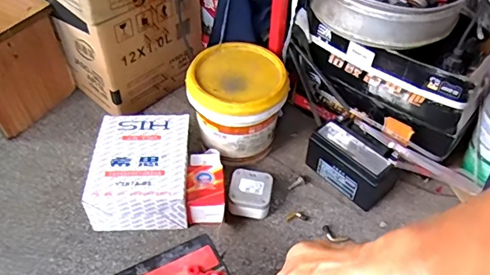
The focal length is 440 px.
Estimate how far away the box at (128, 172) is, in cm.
77.4
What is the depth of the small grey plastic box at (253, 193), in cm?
76.8
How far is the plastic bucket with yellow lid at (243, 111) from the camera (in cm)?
81.1
